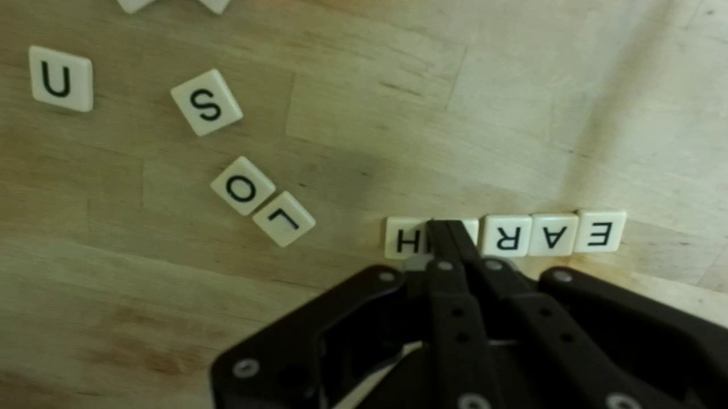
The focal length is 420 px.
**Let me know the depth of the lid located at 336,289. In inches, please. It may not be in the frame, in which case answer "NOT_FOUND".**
NOT_FOUND

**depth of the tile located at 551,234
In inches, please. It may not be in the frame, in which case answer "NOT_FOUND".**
6.7 inches

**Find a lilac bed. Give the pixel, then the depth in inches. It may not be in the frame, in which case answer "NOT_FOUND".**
NOT_FOUND

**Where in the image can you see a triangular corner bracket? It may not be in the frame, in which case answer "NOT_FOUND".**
NOT_FOUND

